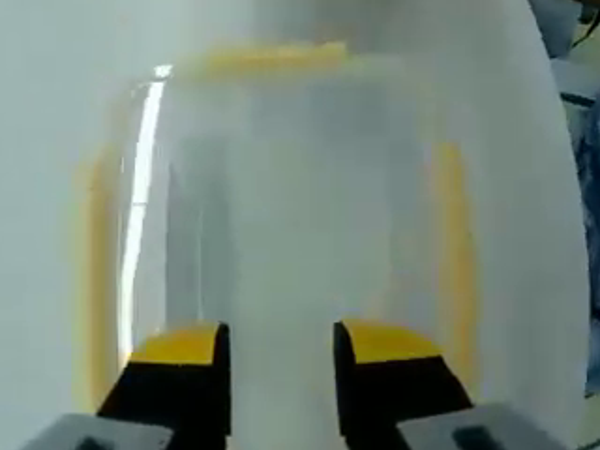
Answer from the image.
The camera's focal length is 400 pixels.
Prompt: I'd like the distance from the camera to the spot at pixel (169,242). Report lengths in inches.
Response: 8.4

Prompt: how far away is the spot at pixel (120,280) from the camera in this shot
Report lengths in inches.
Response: 8.3

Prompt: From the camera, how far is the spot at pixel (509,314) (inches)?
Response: 8.5

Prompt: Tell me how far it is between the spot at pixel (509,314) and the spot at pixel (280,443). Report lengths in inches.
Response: 6.0

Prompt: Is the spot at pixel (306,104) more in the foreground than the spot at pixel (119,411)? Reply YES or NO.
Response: NO

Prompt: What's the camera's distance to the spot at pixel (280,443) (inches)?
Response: 8.0

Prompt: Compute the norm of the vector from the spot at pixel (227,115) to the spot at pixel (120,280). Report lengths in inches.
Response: 4.6

